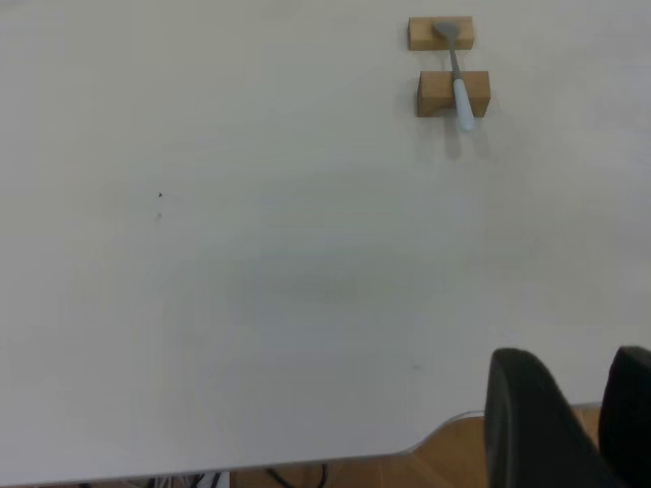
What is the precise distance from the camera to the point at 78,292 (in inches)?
20.33

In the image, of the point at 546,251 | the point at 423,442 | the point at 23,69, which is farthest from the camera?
the point at 23,69

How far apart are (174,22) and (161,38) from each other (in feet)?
0.08

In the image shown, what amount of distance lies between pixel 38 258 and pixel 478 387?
37.6 cm

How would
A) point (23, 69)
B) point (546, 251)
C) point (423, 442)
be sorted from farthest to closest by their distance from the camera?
1. point (23, 69)
2. point (546, 251)
3. point (423, 442)

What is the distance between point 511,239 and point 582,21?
0.887 feet

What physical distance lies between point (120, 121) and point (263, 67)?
14.8cm

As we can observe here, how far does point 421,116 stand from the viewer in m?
0.59

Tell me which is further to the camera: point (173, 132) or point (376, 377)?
point (173, 132)

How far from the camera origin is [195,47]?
25.03 inches

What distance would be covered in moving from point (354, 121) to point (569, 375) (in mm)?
292

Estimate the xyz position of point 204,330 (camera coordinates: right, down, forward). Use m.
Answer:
(-0.102, 0.064, 0.499)

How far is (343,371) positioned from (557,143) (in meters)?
0.29

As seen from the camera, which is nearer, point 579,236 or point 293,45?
point 579,236

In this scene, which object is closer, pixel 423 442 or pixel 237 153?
pixel 423 442

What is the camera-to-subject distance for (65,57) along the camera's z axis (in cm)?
63.3

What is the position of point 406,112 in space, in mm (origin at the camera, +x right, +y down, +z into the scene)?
(70, -133, 594)

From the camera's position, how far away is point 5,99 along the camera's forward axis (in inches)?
23.98

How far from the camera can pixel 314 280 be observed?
0.52 metres

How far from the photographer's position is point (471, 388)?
0.47 metres

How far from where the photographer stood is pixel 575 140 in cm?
57.5

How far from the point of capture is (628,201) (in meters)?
0.55

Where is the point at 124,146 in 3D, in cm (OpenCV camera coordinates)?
(-19.2, -9.7, 58.1)
